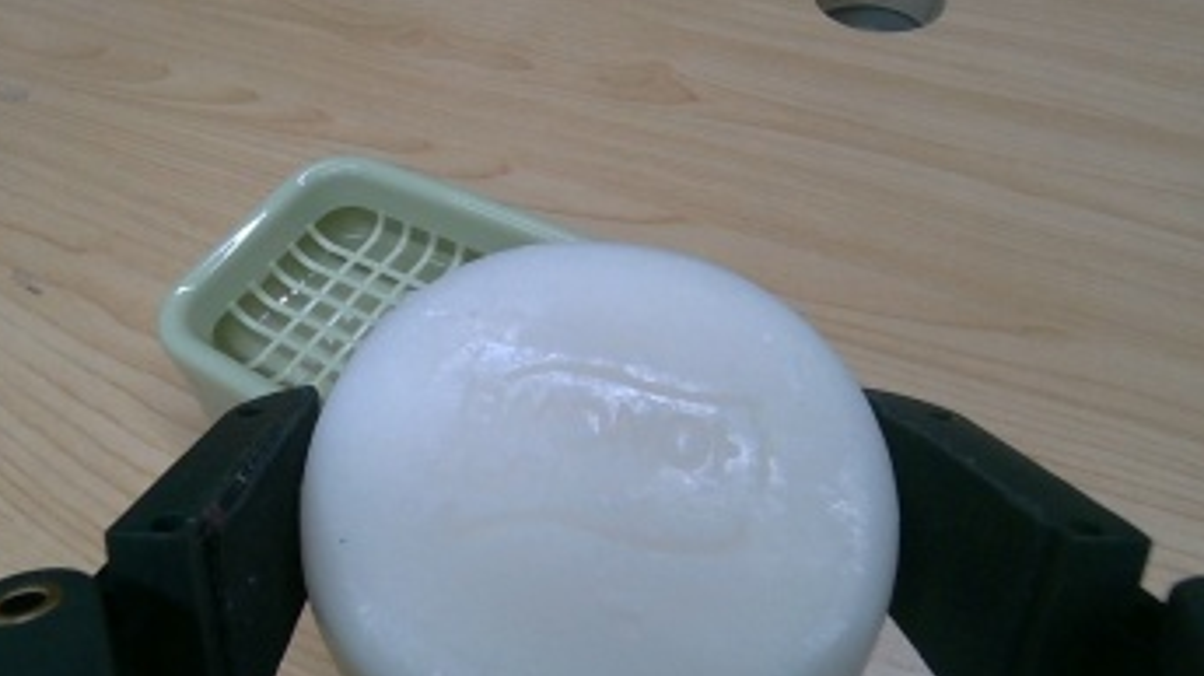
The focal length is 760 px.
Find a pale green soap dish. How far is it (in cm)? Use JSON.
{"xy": [365, 229], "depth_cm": 23.9}
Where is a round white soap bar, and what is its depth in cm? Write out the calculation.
Location: (600, 516)
Opposite edges: (306, 530), (894, 530)
Size in pixels = 894 − 306 = 588 px
True size ≈ 5.9 cm
Distance from the camera = focal length × true size ÷ size in pixels = 760 × 5.9 ÷ 588 = 7.6 cm
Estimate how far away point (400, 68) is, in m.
0.312
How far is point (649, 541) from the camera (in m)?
0.073
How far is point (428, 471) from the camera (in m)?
0.076
